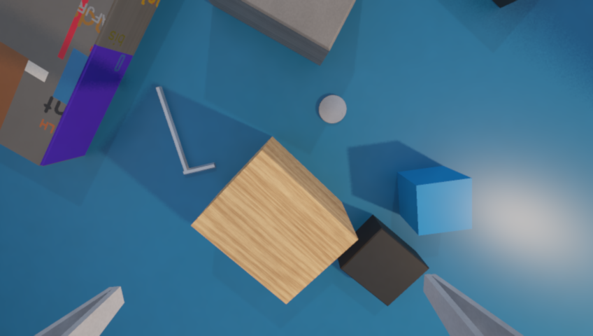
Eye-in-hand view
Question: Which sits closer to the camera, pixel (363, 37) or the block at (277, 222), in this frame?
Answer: The block at (277, 222).

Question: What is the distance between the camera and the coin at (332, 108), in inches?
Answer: 7.2 inches.

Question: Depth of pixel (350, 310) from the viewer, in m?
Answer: 0.221 metres.

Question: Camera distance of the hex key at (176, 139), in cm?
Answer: 18.6 centimetres.

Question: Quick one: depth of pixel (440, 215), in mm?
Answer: 167 millimetres.

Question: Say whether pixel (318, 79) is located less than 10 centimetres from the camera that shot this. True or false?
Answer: False.

